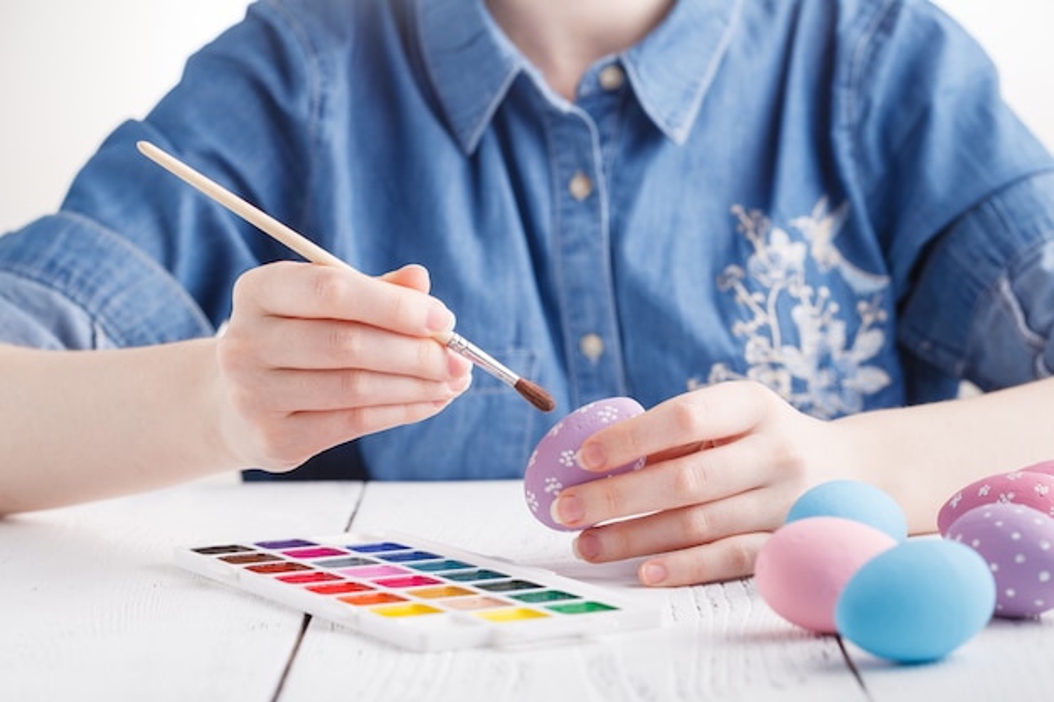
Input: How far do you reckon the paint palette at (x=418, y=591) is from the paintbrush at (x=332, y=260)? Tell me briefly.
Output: Approximately 14.8 centimetres.
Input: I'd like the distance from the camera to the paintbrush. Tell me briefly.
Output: It's about 88.1 centimetres away.
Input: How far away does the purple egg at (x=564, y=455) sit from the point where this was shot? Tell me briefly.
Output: Close to 87.7 centimetres.
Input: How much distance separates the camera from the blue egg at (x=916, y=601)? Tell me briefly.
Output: About 72.3 centimetres from the camera.
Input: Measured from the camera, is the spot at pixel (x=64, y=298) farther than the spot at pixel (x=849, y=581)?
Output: Yep
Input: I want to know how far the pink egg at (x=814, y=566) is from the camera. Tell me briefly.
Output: That's 76.3 centimetres.
